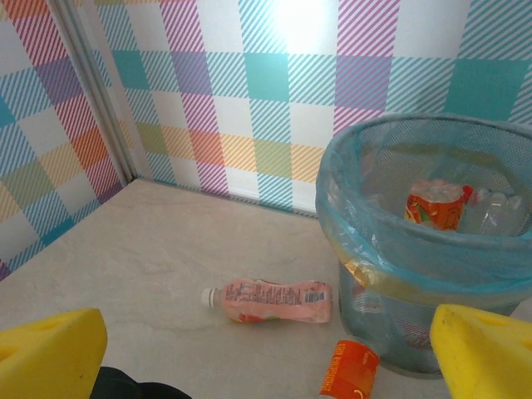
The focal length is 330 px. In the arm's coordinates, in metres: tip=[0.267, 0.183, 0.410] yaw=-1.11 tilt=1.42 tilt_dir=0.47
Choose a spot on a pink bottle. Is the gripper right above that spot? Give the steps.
Pink bottle: at (269, 301)
Where the gripper would land: below the image
Gap right in the image: about -0.018 m
Gap up in the image: about 0.266 m
Image right, in the arm's axes = (cos(yaw), sin(yaw)) = (cos(-1.11), sin(-1.11)) = (0.445, -0.896)
Image up, in the arm's axes = (-sin(yaw), cos(yaw)) = (0.896, 0.445)
Move = gap right * image right + gap up * image up = -0.018 * (0.445, -0.896) + 0.266 * (0.896, 0.445) = (0.230, 0.134) m
New position = tip + move = (0.267, 0.183) + (0.230, 0.134) = (0.497, 0.317) m
Length of the move = sqrt(0.230^2 + 0.134^2) = 0.266 m
Lined up (within 0.02 m)? 0.266 >= 0.02, so no
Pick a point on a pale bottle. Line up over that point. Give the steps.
Pale bottle: at (494, 211)
Where the gripper would land: below the image
Gap right in the image: about 0.272 m
Gap up in the image: about 0.266 m
Image right, in the arm's axes = (cos(yaw), sin(yaw)) = (cos(-1.11), sin(-1.11)) = (0.445, -0.896)
Image up, in the arm's axes = (-sin(yaw), cos(yaw)) = (0.896, 0.445)
Move = gap right * image right + gap up * image up = 0.272 * (0.445, -0.896) + 0.266 * (0.896, 0.445) = (0.359, -0.125) m
New position = tip + move = (0.267, 0.183) + (0.359, -0.125) = (0.626, 0.058) m
Length of the move = sqrt(0.359^2 + (-0.125)^2) = 0.380 m
Lined up before the move (within 0.02 m)? 0.380 >= 0.02, so no
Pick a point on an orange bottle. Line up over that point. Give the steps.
Orange bottle: at (349, 371)
Where the gripper would land: below the image
Gap right in the image: about 0.080 m
Gap up in the image: about 0.152 m
Image right, in the arm's axes = (cos(yaw), sin(yaw)) = (cos(-1.11), sin(-1.11)) = (0.445, -0.896)
Image up, in the arm's axes = (-sin(yaw), cos(yaw)) = (0.896, 0.445)
Move = gap right * image right + gap up * image up = 0.080 * (0.445, -0.896) + 0.152 * (0.896, 0.445) = (0.172, -0.004) m
New position = tip + move = (0.267, 0.183) + (0.172, -0.004) = (0.439, 0.179) m
Length of the move = sqrt(0.172^2 + (-0.004)^2) = 0.172 m
Lined up before the move (within 0.02 m)? 0.172 >= 0.02, so no
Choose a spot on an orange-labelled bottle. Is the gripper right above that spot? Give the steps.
Orange-labelled bottle: at (437, 206)
Where the gripper would land: below the image
Gap right in the image: about 0.183 m
Gap up in the image: about 0.238 m
Image right, in the arm's axes = (cos(yaw), sin(yaw)) = (cos(-1.11), sin(-1.11)) = (0.445, -0.896)
Image up, in the arm's axes = (-sin(yaw), cos(yaw)) = (0.896, 0.445)
Move = gap right * image right + gap up * image up = 0.183 * (0.445, -0.896) + 0.238 * (0.896, 0.445) = (0.295, -0.058) m
New position = tip + move = (0.267, 0.183) + (0.295, -0.058) = (0.562, 0.125) m
Length of the move = sqrt(0.295^2 + (-0.058)^2) = 0.301 m
Lined up (within 0.02 m)? 0.301 >= 0.02, so no
